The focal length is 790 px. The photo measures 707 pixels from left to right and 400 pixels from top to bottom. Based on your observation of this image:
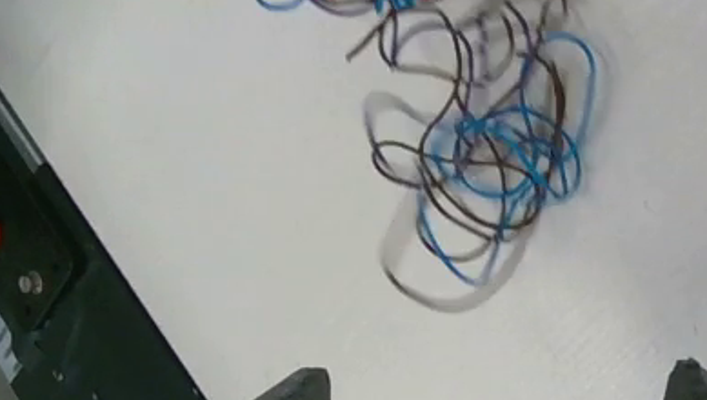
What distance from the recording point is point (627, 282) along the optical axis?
0.922ft

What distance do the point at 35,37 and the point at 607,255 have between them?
1.138ft

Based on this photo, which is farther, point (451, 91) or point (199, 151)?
point (199, 151)

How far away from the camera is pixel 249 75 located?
0.39 metres

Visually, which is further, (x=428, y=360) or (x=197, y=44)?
(x=197, y=44)

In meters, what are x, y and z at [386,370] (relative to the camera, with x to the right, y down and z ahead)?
(0.015, 0.077, 0.351)

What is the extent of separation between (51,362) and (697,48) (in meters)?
0.41

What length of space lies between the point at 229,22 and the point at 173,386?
0.19m

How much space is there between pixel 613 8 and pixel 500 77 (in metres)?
0.05

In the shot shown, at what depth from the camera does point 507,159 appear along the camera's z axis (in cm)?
30.9

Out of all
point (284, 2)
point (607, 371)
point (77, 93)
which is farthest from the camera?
point (77, 93)

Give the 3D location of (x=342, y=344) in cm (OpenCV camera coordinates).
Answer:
(-0.5, 6.7, 36.5)

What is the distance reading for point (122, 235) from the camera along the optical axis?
45.0 cm

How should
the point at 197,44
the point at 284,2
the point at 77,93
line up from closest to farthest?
the point at 284,2 < the point at 197,44 < the point at 77,93

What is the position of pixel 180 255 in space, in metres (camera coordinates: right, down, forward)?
(-0.087, 0.030, 0.425)

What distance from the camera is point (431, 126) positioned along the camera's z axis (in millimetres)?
329

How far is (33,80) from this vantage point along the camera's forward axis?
1.590 ft

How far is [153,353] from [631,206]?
0.28m

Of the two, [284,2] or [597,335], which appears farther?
[284,2]

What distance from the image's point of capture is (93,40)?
17.78 inches

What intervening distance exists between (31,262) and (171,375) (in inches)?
4.59

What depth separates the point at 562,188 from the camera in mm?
295

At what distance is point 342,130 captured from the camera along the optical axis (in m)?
0.36
